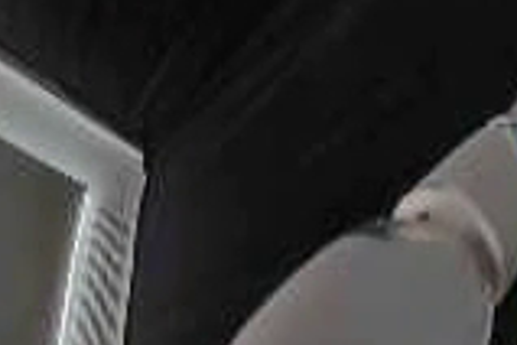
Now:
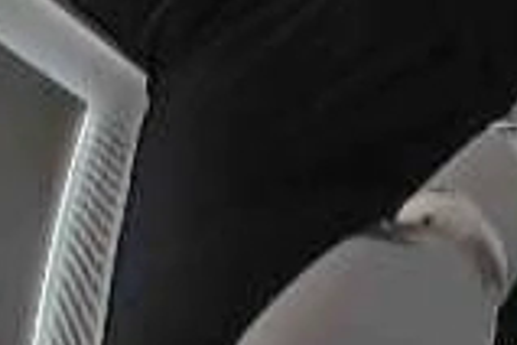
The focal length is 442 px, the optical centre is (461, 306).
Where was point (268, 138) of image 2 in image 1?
[265, 197]
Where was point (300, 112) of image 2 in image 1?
[295, 168]
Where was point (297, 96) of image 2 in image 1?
[290, 153]
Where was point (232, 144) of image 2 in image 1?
[231, 209]
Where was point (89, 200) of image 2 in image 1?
[94, 280]
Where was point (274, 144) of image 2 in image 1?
[272, 203]
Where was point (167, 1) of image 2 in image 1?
[156, 78]
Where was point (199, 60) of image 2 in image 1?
[193, 131]
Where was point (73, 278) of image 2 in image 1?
out of view
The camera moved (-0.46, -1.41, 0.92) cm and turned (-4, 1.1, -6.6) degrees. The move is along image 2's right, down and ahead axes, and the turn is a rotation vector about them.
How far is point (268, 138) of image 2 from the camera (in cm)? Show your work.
In image 1: (265, 197)
Lens distortion: too large to triangulate
Depth by eye ≈ 96.4 cm
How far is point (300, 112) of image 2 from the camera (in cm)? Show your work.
In image 1: (295, 168)
Lens distortion: too large to triangulate
Depth by eye ≈ 92.9 cm
